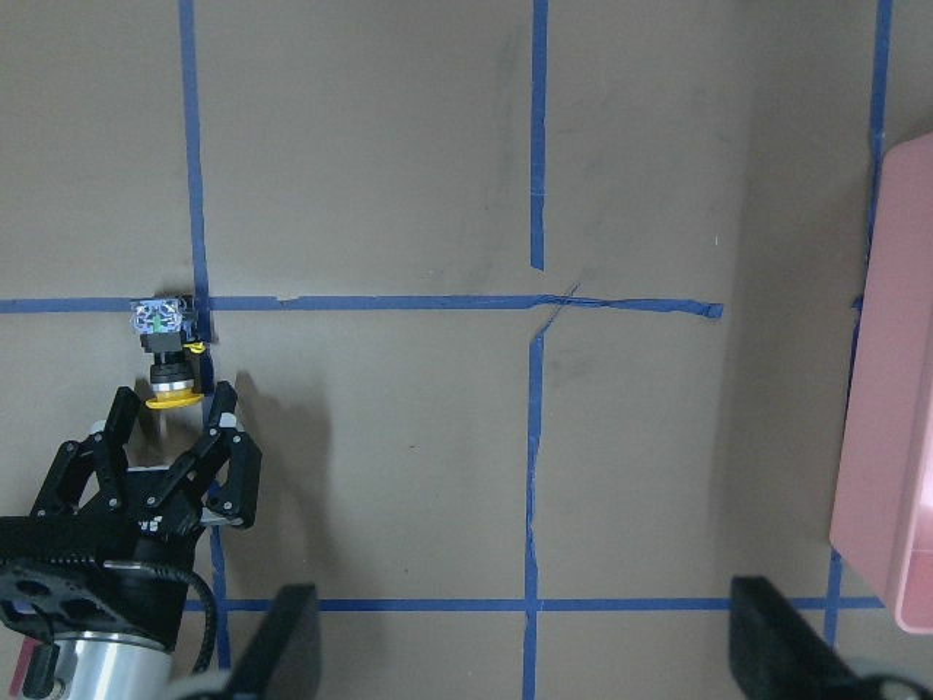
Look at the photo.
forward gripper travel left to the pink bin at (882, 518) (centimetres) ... 28
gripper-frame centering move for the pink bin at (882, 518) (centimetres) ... right: 26; down: 8
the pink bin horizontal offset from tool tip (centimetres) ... right: 26
